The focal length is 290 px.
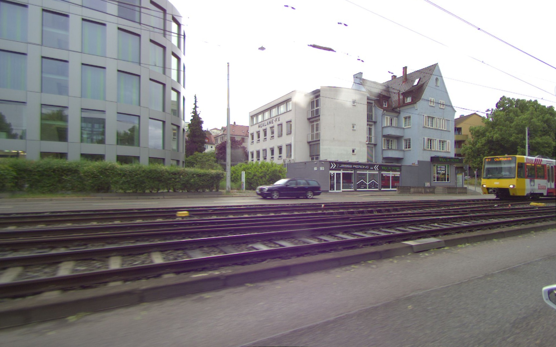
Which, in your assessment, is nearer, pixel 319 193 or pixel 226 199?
pixel 226 199

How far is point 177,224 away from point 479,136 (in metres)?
63.3

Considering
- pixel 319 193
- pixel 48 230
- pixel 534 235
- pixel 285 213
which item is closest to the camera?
pixel 48 230

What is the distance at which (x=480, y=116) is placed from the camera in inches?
2268

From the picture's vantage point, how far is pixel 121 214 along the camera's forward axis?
9597 millimetres

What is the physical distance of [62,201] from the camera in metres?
14.3

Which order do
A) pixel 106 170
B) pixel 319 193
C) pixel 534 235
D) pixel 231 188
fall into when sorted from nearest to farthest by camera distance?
1. pixel 534 235
2. pixel 106 170
3. pixel 319 193
4. pixel 231 188

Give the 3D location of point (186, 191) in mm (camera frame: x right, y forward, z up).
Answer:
(-6418, 19658, -1055)

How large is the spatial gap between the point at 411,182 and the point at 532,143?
31.0 meters

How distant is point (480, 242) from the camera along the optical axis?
21.7ft

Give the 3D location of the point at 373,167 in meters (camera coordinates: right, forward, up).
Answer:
(11.41, 34.78, 0.92)

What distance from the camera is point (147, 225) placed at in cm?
790

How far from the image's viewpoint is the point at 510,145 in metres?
53.3

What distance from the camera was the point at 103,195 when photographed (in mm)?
16872

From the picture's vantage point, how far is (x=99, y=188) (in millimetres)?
18241

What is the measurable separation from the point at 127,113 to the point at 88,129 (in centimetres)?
338

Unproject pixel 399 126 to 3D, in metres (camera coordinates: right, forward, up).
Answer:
(16.89, 40.39, 6.71)

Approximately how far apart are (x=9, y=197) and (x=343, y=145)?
3176 centimetres

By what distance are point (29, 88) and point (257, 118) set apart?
30707 mm

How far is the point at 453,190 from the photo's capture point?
1378 inches

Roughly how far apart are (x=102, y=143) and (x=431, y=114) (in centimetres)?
4071

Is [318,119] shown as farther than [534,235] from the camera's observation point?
Yes
